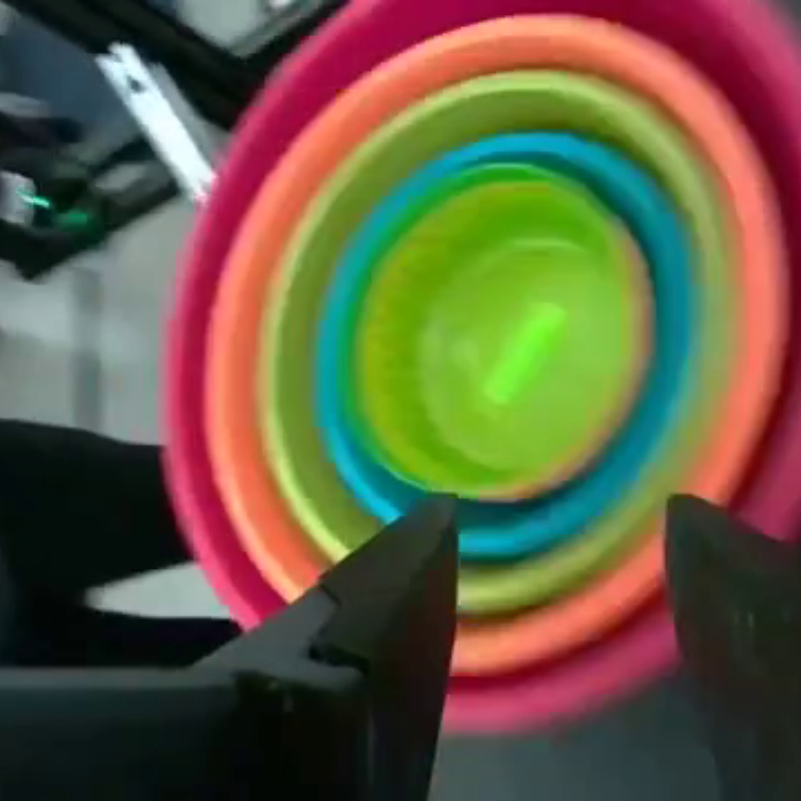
1. Where does the large red bowl near (733, 36) sit, left or right, with respect to the gripper?
Right
2. How far is the smallest bright green bowl near (506, 308) from my fingertips? No need to be exact.
17 centimetres
3. Homework: given the wrist camera view, must the robot's hand move up or down to point directly at the large red bowl near (733, 36)?
Up
4. How far is it, along the gripper's heading, from the fingertips to the large red bowl near (733, 36)? No need to be exact.
14 centimetres
